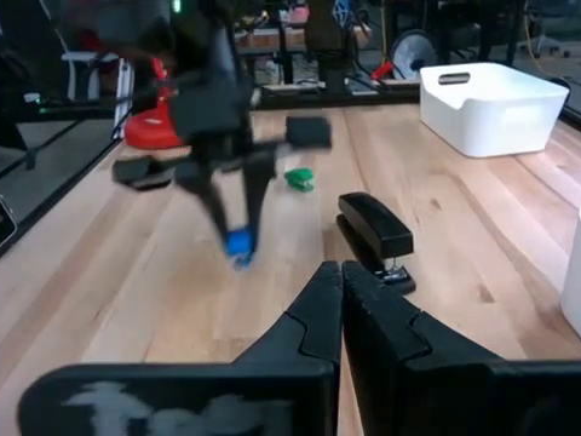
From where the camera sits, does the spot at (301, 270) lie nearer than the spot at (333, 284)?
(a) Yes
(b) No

(b) No

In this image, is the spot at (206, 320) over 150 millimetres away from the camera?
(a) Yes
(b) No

(a) Yes

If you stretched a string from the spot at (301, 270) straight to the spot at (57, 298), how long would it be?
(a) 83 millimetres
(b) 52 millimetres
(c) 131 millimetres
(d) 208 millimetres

(d) 208 millimetres

